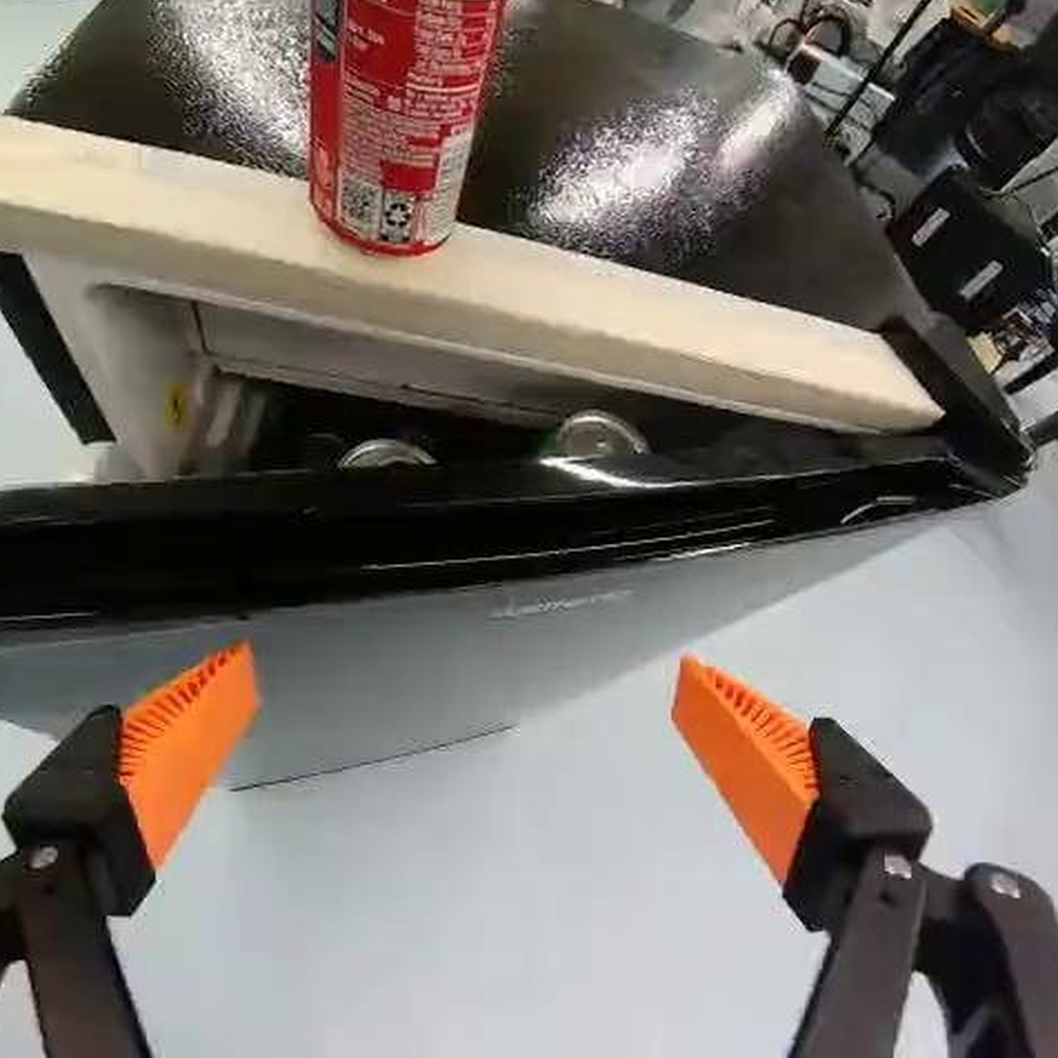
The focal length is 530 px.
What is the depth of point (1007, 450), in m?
0.251
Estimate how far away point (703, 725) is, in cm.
16.4
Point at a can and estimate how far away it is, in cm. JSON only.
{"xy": [401, 58], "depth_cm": 15.1}
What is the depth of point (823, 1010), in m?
0.079
